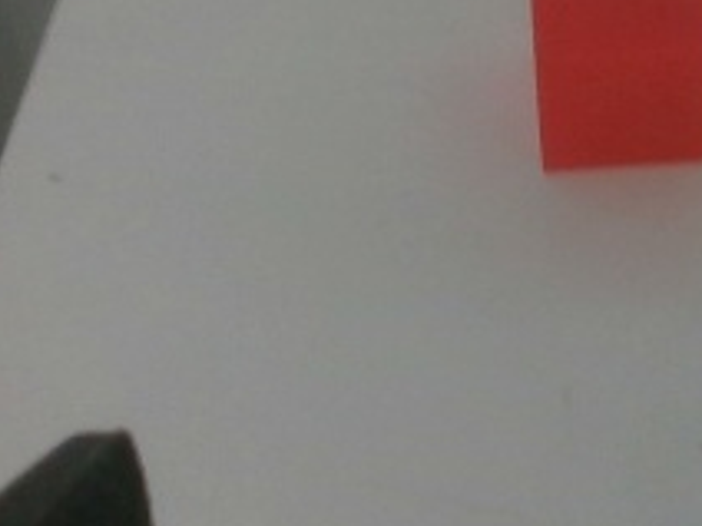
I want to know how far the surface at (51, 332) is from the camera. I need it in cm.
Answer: About 43.3 centimetres.
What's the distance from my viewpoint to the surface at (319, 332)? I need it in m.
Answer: About 0.417 metres.
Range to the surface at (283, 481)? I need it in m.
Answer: About 0.395 metres.
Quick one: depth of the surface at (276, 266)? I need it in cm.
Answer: About 43.2 centimetres.
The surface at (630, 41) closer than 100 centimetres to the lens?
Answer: Yes.
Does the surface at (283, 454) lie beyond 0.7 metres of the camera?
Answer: No.
